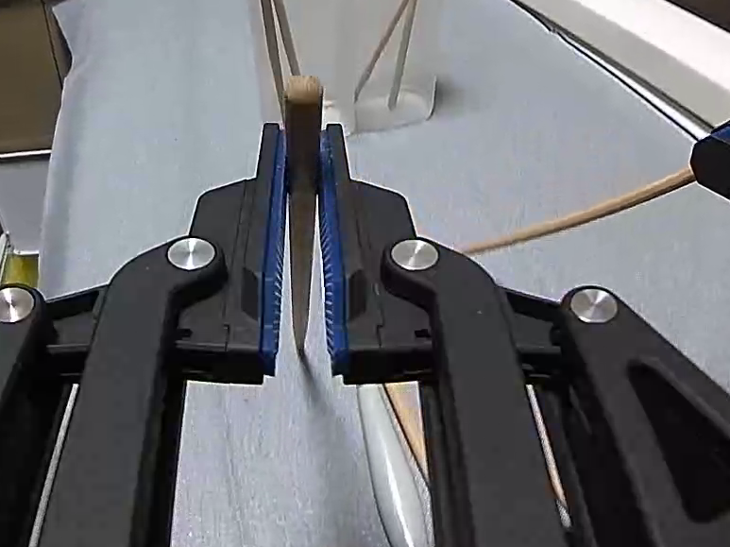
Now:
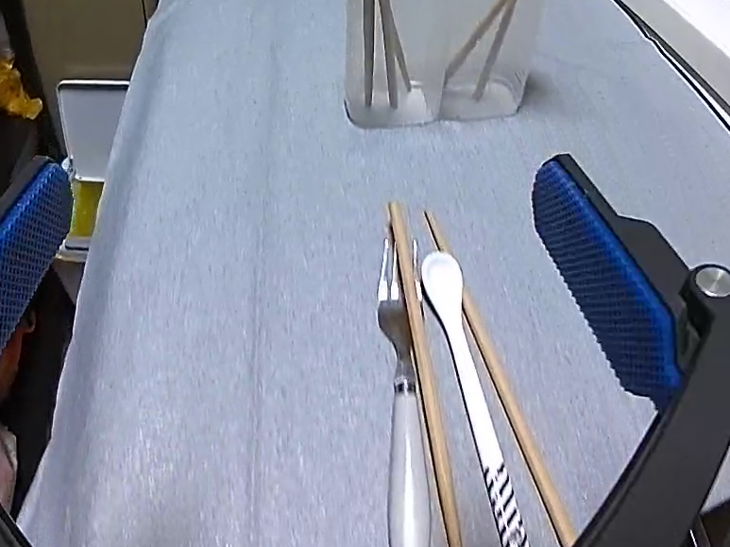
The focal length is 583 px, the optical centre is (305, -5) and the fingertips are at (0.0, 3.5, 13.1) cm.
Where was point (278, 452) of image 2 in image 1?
[253, 459]
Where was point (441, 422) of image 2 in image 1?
[407, 401]
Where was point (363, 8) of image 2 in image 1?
[266, 37]
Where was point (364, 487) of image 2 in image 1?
[343, 481]
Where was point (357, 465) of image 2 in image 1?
[332, 460]
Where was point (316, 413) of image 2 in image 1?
[282, 416]
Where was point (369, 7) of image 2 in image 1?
[271, 31]
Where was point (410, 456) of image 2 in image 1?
[383, 441]
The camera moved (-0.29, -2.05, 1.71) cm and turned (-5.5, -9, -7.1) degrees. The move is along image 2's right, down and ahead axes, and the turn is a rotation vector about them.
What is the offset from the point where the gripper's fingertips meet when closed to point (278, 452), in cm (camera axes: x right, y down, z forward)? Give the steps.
Match in image 1: (253, 459)
Lens distortion: too large to triangulate
Estimated depth ~ 20.2 cm
Right of the camera ~ -1.2 cm
Down from the camera ~ 20.6 cm
Offset = (right, down, depth) - fingertips = (-1.2, 20.6, 20.2) - (0.0, 3.5, 13.1) = (-1.2, 17.1, 7.1) cm
Between the fingers? no
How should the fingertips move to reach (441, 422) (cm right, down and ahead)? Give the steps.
Match in image 1: (407, 401)
Lens distortion: too large to triangulate
Estimated depth ~ 21.0 cm
Right of the camera ~ 6.3 cm
Down from the camera ~ 19.7 cm
Offset = (right, down, depth) - fingertips = (6.3, 19.7, 21.0) - (0.0, 3.5, 13.1) = (6.3, 16.2, 7.9) cm
Between the fingers? no
